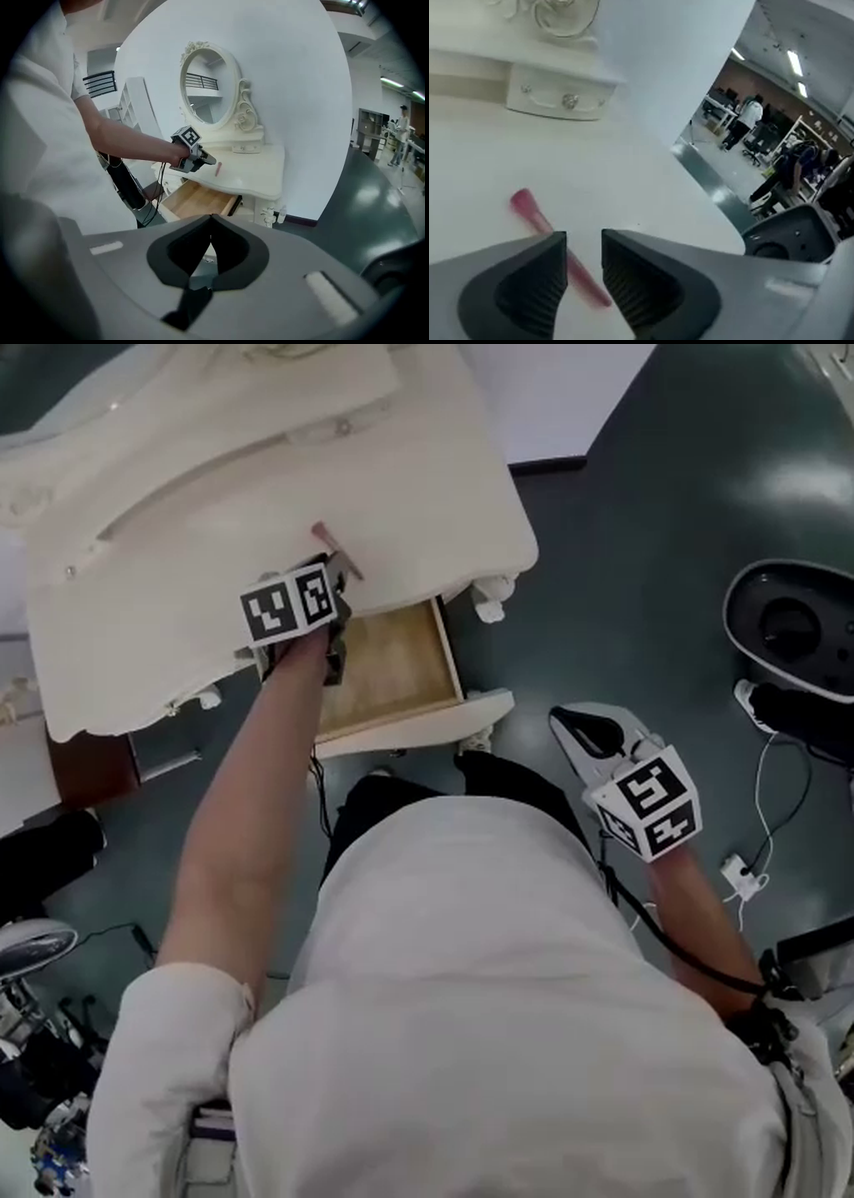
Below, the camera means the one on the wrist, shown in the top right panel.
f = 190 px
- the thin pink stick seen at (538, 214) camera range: 0.15 m
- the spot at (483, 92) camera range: 0.21 m
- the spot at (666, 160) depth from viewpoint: 0.36 m
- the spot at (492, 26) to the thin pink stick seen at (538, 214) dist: 0.30 m
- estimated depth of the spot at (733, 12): 0.53 m
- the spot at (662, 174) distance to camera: 0.31 m
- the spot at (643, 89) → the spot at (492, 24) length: 0.43 m
